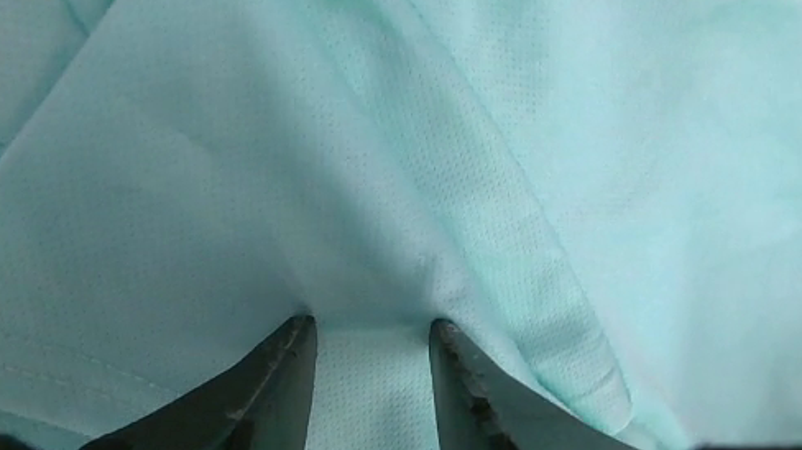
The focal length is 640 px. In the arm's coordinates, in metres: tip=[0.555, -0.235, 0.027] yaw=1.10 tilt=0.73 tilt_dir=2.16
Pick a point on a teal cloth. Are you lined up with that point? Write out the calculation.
Teal cloth: at (181, 97)
Spot straight below the gripper: (367, 333)
Offset right in the image ≈ -0.038 m
Offset up in the image ≈ 0.053 m
Image right, in the arm's axes = (cos(yaw), sin(yaw)) = (cos(1.10), sin(1.10)) = (0.454, 0.891)
Image up, in the arm's axes = (-sin(yaw), cos(yaw)) = (-0.891, 0.454)
Move = offset right · image right + offset up · image up = -0.038 · (0.454, 0.891) + 0.053 · (-0.891, 0.454) = (-0.064, -0.010) m
Target = tip + move = (0.555, -0.235) + (-0.064, -0.010) = (0.491, -0.245) m
Length of the move = √((-0.064)² + (-0.010)²) = 0.065 m
Lined up (within 0.02 m)? 0.065 ≥ 0.02, so no
